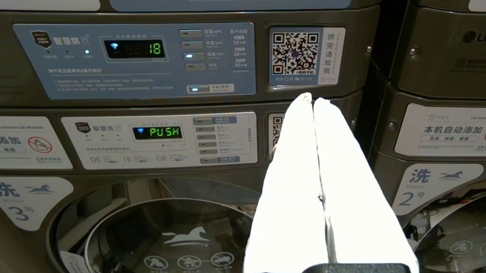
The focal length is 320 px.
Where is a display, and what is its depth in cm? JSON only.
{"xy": [122, 49], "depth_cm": 38.3}
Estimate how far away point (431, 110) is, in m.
0.49
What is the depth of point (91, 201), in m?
0.56
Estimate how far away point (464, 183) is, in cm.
59.5
